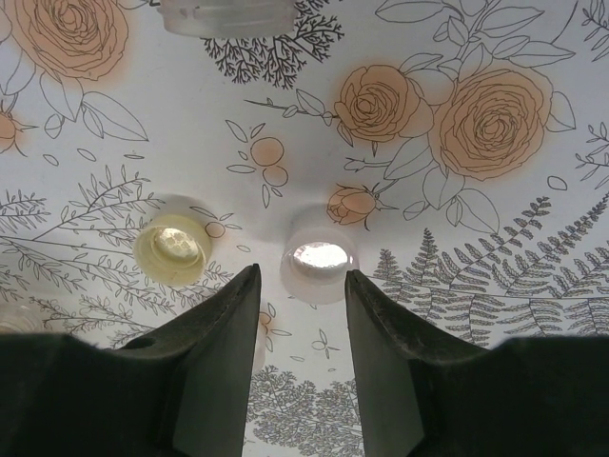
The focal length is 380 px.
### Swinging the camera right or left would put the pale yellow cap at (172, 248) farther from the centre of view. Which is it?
Right

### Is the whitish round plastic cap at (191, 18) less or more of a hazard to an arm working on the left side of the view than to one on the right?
More

